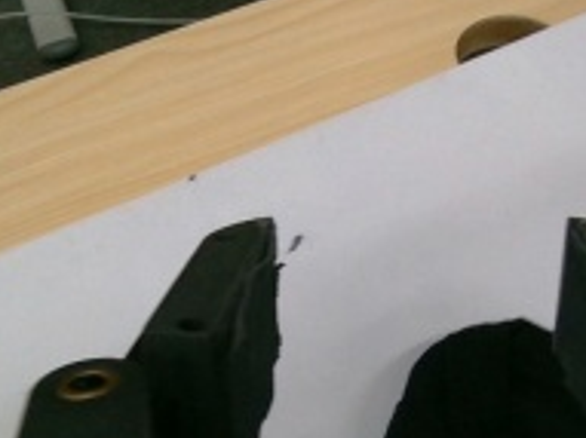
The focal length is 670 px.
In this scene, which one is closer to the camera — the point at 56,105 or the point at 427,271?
the point at 427,271

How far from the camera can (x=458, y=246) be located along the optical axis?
8.12 inches

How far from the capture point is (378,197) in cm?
22.0

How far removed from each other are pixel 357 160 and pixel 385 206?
0.071 ft

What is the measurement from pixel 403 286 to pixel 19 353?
11.5 centimetres

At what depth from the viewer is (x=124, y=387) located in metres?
0.07

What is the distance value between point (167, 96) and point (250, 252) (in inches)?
7.97

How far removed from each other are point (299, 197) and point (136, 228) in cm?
5.4

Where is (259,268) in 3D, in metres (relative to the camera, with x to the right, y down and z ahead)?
(-0.005, 0.007, 0.097)

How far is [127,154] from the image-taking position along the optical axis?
0.893 ft

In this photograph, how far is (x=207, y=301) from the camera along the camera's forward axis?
0.09 metres

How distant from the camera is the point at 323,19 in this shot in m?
0.31

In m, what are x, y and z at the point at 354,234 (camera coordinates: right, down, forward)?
(0.020, 0.005, 0.213)

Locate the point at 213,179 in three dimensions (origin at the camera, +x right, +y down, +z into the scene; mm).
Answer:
(-26, -13, 233)

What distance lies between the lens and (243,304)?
0.09 metres

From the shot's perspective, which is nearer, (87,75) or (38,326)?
(38,326)

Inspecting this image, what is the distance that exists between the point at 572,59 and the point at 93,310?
0.628ft

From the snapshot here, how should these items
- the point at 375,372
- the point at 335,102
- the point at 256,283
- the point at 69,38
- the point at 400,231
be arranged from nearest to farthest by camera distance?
the point at 256,283 < the point at 375,372 < the point at 400,231 < the point at 335,102 < the point at 69,38

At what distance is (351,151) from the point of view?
0.764 feet

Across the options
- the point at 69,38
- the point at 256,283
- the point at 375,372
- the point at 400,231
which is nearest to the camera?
the point at 256,283

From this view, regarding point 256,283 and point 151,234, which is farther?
point 151,234

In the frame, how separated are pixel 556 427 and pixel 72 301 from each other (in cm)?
14.7

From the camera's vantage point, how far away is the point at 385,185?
0.22m
